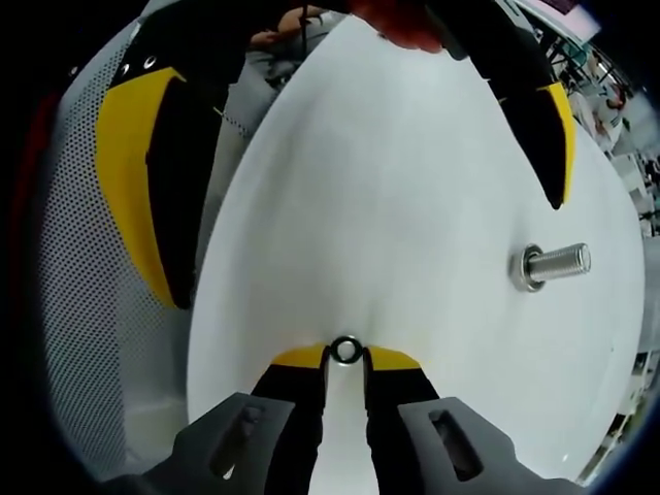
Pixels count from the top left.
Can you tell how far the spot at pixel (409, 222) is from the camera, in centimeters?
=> Roughly 14.0 cm.
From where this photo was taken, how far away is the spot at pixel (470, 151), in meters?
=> Roughly 0.151 m.
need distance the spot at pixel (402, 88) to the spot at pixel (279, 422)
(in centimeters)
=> Roughly 25.7 cm.
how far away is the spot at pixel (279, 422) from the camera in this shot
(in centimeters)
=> Roughly 4.6 cm.
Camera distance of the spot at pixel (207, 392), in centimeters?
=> Roughly 11.9 cm.
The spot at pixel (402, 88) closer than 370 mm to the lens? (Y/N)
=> Y.
